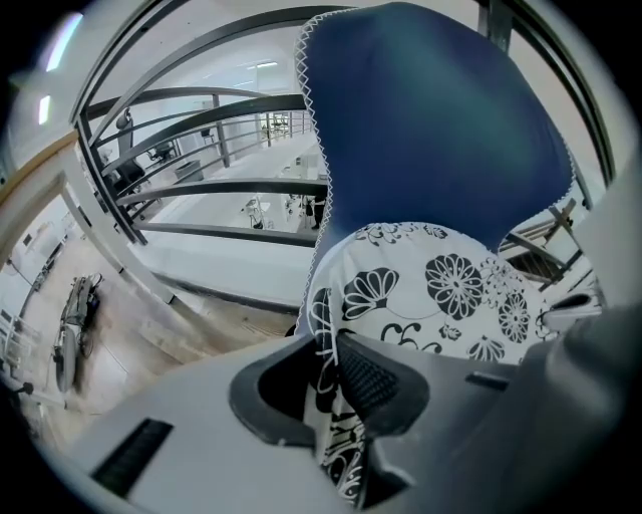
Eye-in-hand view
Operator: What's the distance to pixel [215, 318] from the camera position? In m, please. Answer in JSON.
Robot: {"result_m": 0.51}
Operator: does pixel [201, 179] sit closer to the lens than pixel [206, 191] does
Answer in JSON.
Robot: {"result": false}
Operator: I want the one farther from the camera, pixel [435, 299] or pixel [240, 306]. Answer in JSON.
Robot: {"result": "pixel [240, 306]"}
